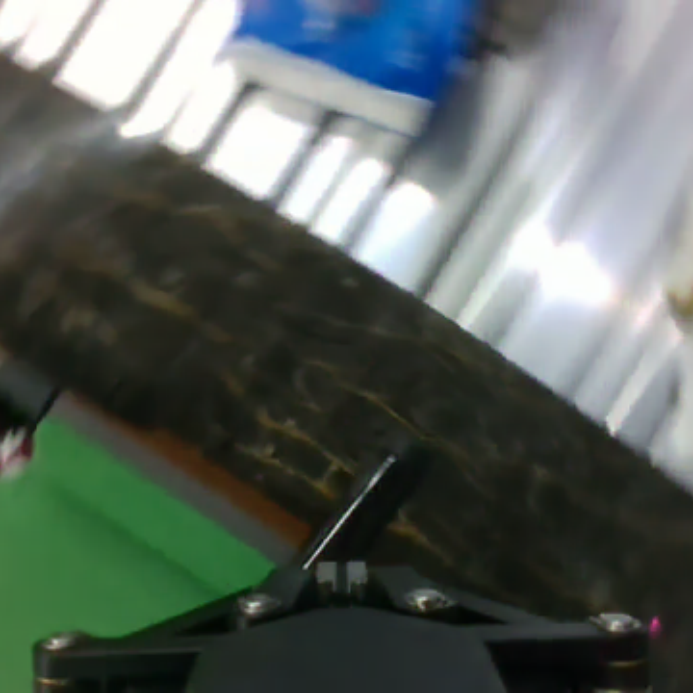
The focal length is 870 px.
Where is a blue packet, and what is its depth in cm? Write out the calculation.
Pixel: (366, 56)
Endpoints: (237, 67), (461, 67)
Size in the image = 461 − 237 = 224 px
Real size ≈ 10.1 cm
Distance = focal length × real size ÷ size in the image = 870 × 10.1 ÷ 224 = 39.2 cm
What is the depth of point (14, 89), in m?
0.403
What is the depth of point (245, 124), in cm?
40.6
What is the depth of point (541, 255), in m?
0.401
